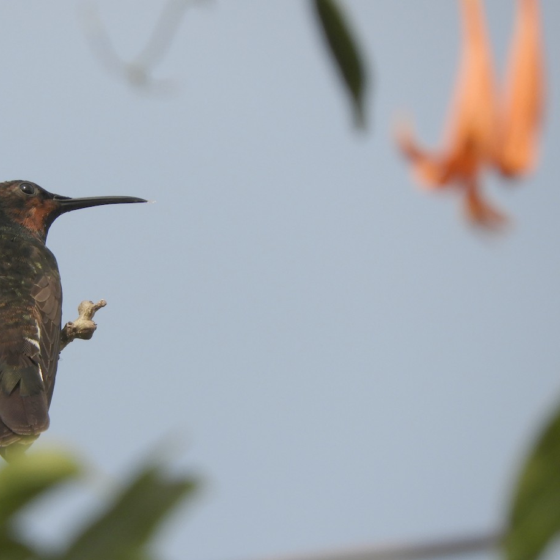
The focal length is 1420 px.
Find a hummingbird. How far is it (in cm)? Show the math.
Location: (10, 307)
Opposite edges: (3, 457), (17, 180)
Size in pixels = √((17 - 3)² + (457 - 180)²) = 277 px
Actual size ≈ 8.8 cm
Distance from the camera = focal length × actual size / size in pixels = 1420 × 8.8 / 277 = 45.1 cm
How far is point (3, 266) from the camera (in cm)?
46.3
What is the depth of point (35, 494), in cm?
19.6
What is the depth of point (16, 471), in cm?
19.6
